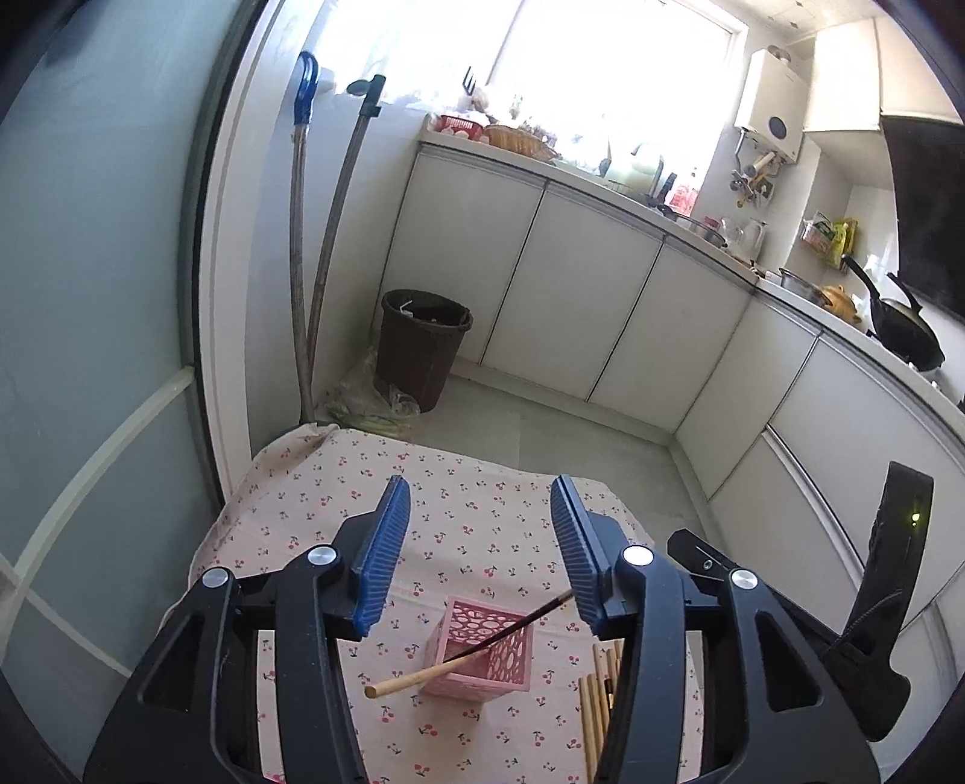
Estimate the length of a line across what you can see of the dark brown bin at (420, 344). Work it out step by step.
Real size ≈ 21.6 cm
Opposite edges: (381, 331), (452, 363)
Apparent size = sqrt((452 - 381)^2 + (363 - 331)^2) = 78 px
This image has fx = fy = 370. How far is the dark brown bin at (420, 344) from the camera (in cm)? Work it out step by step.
Distance from the camera = focal length * real size / apparent size = 370 * 21.6 / 78 = 102.5 cm
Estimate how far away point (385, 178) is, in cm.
83.7
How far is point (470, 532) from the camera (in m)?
0.462
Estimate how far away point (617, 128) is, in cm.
130.3
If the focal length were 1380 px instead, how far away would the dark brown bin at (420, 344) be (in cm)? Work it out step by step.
Distance from the camera = focal length * real size / apparent size = 1380 * 21.6 / 78 = 382.2 cm
